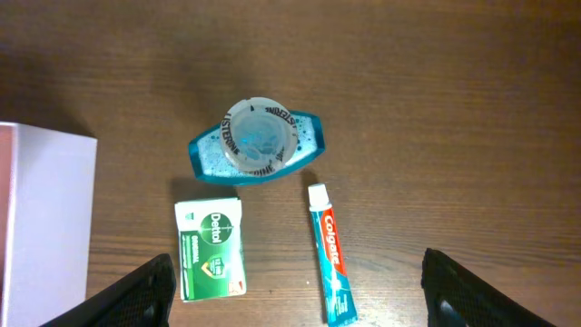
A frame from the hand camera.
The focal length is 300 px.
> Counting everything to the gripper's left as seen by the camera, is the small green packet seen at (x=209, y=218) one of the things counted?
yes
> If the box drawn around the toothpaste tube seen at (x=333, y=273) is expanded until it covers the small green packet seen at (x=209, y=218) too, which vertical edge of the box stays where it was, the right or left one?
right
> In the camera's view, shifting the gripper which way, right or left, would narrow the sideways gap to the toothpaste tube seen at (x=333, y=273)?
right
